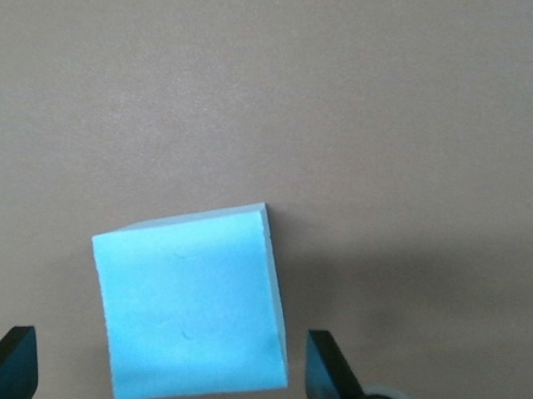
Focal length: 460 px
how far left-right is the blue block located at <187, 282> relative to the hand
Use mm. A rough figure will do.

5 to the right

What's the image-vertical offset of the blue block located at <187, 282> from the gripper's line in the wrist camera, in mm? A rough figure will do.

23 up

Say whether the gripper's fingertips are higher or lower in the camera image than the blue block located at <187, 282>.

lower

